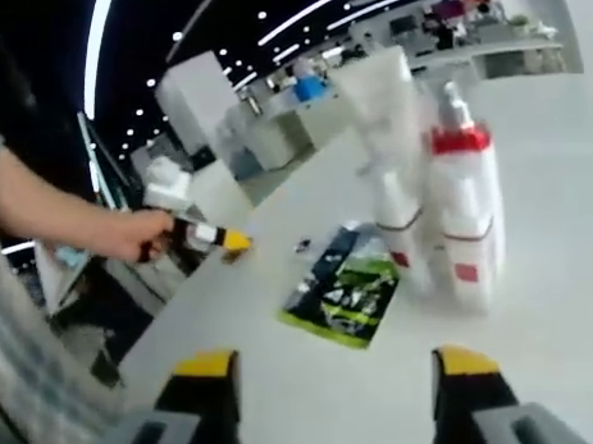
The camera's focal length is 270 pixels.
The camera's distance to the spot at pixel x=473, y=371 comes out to 6.9 cm.
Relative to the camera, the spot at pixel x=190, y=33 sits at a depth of 310.1 cm.
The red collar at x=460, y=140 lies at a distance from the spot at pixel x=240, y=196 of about 203.7 cm.
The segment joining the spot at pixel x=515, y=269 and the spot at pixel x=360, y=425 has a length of 18.0 cm.
